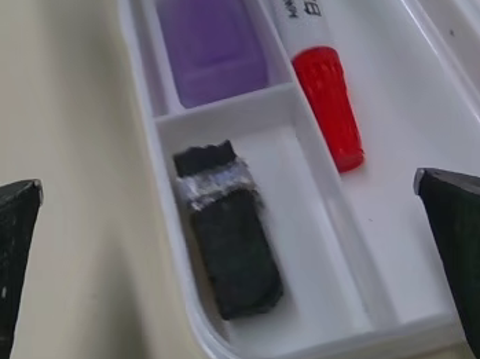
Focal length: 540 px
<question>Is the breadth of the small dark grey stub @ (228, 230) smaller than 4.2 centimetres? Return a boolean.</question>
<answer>True</answer>
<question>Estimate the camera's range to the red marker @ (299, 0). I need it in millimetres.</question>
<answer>160 millimetres</answer>
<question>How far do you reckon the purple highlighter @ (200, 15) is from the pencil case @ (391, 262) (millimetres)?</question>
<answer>86 millimetres</answer>
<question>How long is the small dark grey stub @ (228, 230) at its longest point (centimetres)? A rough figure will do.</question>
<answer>5 centimetres</answer>
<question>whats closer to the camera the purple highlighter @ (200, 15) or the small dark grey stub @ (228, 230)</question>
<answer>The small dark grey stub</answer>
